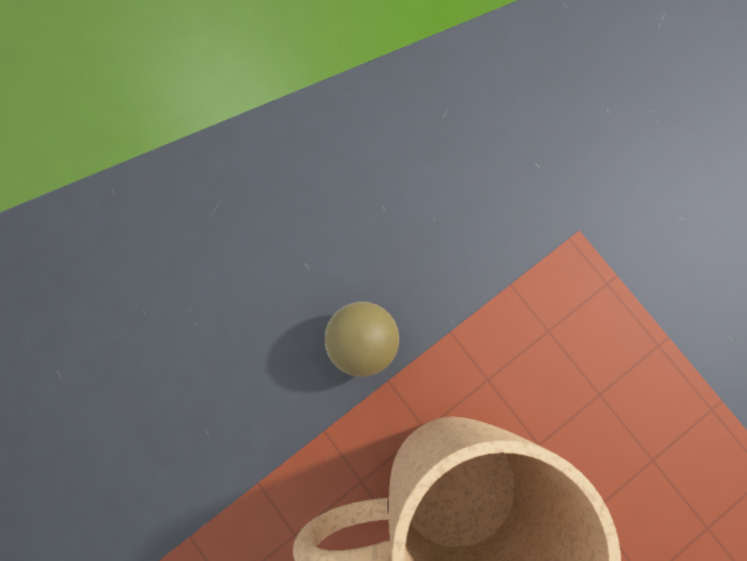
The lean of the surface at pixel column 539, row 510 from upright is 3 degrees.
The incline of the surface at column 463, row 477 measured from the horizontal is 0 degrees.
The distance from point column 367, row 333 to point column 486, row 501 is 116 millimetres.
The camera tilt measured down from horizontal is 82 degrees.
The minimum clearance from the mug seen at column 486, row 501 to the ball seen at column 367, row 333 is 37 millimetres.
